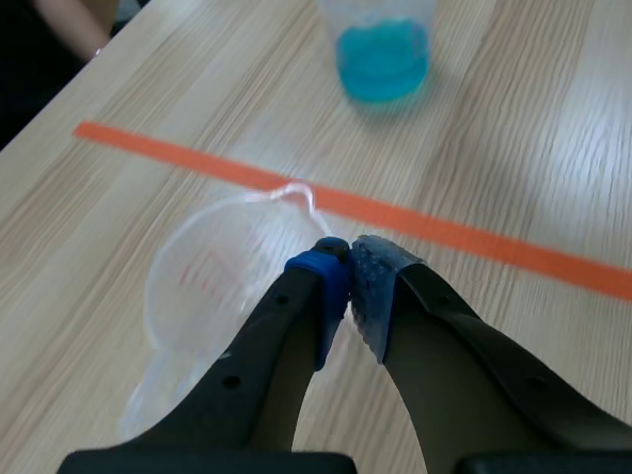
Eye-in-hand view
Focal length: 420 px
Guess how far the point at column 267, row 333 is from the lens. Tell me briefly.
=> I'd estimate 79 mm.
Is the point at column 357, row 333 more in the foreground than the point at column 617, row 101?
=> Yes.
What's the distance to the point at column 271, row 87 from the camera position? Tell me briefly.
=> Around 388 mm.
Camera-to-point at column 144, row 58 range? Tell me briefly.
=> Close to 453 mm.
Say which is more distant from the camera: the point at column 541, row 129 or the point at column 293, row 395. Tell me briefly.
=> My answer is the point at column 541, row 129.
Now find how far the point at column 267, row 333 is from the point at column 293, row 395. Tell me briefly.
=> roughly 16 mm
